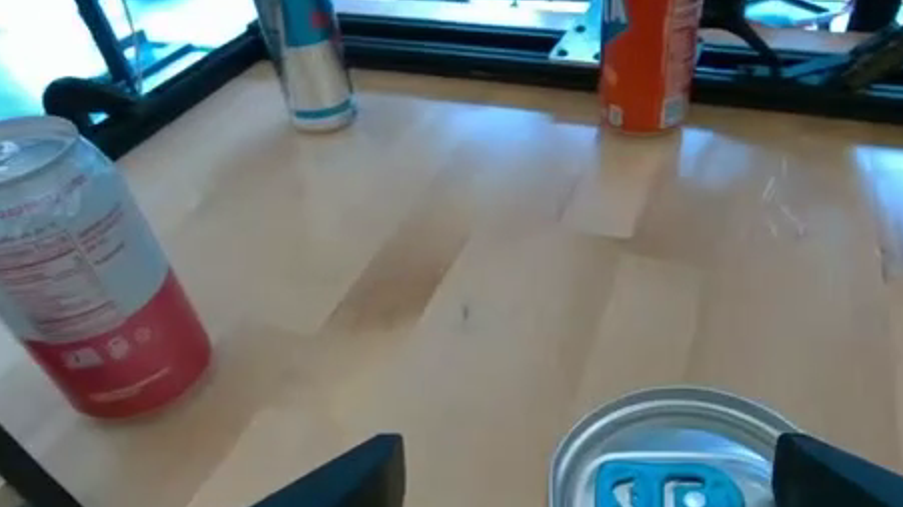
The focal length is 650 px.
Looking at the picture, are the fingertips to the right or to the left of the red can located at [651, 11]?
Left
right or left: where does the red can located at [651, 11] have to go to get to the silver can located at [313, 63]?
Left
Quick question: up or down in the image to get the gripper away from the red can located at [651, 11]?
Down
